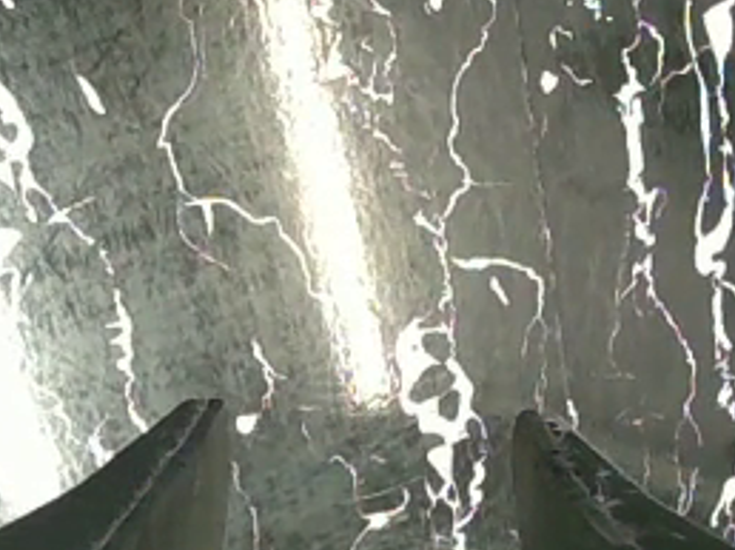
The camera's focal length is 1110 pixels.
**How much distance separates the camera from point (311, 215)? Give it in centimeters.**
29.7cm.

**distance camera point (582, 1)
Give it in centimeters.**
33.9cm.

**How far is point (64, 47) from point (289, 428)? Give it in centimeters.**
11.7cm.

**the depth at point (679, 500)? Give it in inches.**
16.1in.

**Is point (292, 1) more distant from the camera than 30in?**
No.

